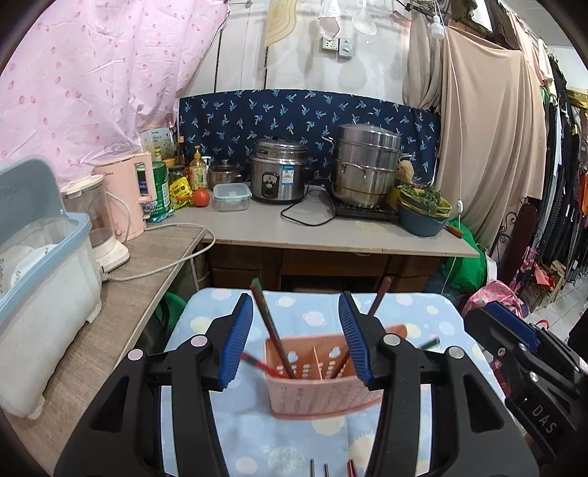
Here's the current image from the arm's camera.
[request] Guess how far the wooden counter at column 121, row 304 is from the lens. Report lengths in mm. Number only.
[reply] 337
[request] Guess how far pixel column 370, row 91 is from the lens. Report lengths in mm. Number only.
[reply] 1031
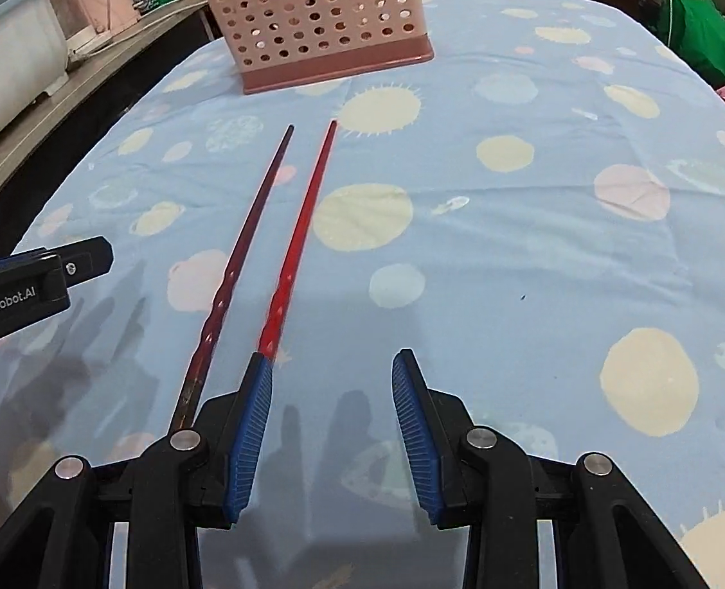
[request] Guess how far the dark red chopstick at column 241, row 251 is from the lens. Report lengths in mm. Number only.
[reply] 206
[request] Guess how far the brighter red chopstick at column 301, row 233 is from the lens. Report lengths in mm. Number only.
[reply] 205
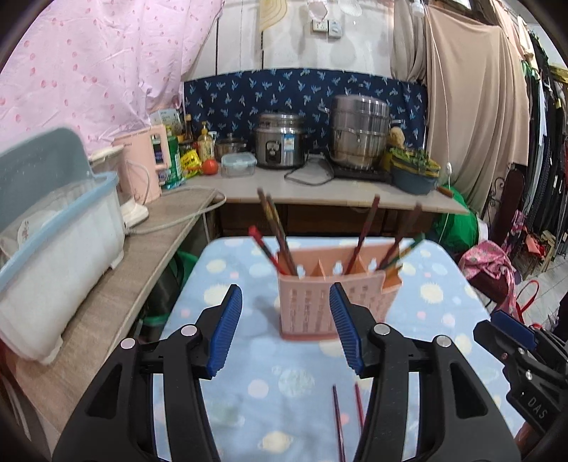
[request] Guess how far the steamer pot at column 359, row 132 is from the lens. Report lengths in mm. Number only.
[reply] 780
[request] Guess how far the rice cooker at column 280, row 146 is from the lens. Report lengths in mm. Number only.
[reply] 903
